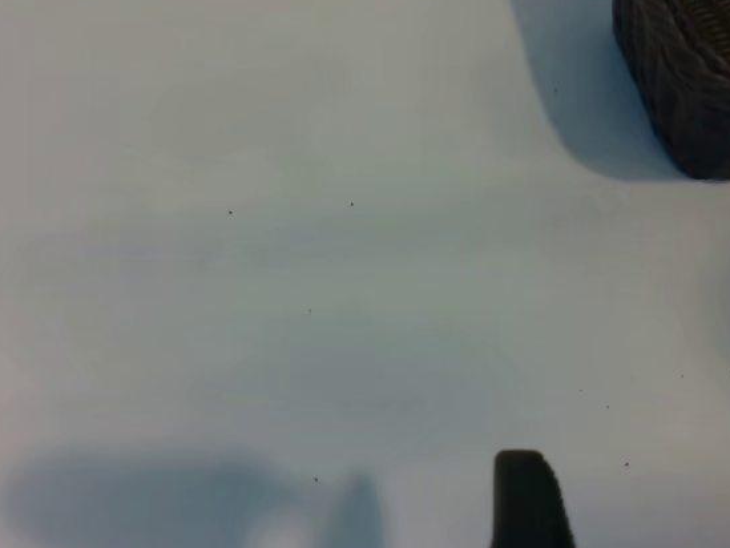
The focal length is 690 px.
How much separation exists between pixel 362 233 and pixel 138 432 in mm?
133

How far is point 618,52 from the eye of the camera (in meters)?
0.389

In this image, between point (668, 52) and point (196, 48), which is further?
point (196, 48)

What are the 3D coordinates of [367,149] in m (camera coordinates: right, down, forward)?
(0.001, -0.065, 0.358)

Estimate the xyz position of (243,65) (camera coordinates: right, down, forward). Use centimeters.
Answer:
(-6.8, -11.7, 38.8)

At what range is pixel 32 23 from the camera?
0.407 meters

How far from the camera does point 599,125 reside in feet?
1.192

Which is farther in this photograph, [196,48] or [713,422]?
[196,48]

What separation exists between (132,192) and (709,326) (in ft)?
0.921

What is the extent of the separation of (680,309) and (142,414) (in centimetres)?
24.0

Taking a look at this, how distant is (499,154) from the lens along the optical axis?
0.355 metres

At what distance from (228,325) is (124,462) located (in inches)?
2.74

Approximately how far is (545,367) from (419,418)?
60 mm

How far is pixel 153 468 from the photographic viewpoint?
28.0 centimetres

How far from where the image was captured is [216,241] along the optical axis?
33.2cm

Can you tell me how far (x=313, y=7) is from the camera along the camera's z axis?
412 millimetres

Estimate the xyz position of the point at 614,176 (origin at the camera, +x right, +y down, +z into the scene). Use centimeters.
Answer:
(12.7, -5.0, 34.7)

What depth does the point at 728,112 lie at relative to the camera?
298 millimetres

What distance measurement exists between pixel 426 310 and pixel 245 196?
0.357 feet

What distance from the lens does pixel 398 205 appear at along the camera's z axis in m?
0.340
